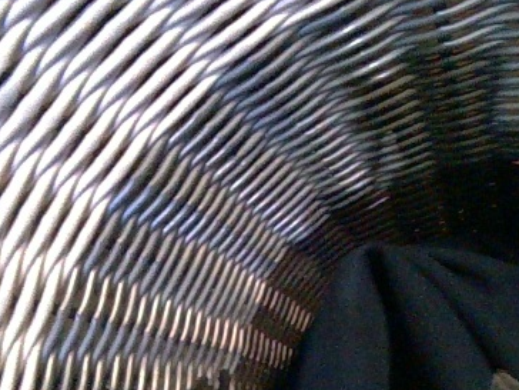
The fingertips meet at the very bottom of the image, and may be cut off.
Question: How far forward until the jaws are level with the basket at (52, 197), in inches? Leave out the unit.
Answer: 4.2

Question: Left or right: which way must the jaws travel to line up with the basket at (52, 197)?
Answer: left

